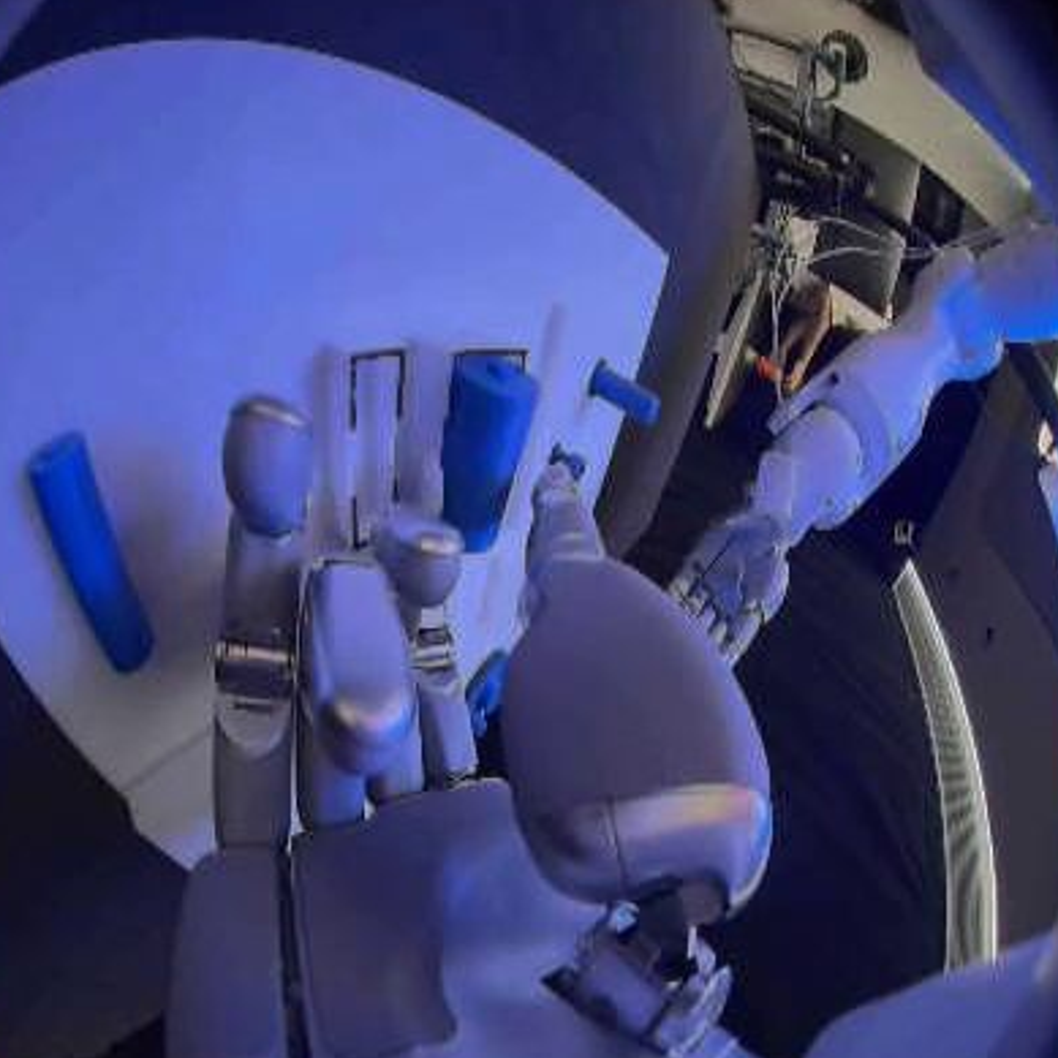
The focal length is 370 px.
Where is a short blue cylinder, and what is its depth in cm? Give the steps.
Pixel: (485, 447)
Endpoints: (444, 447), (519, 460)
Span in the image = √((519 - 444)² + (460 - 447)²) = 76 px
Real span ≈ 2.7 cm
Distance = focal length · real span / span in the image = 370 · 2.7 / 76 = 13.1 cm
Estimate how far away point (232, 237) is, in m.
0.06
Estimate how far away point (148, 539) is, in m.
0.08
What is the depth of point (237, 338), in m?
0.07
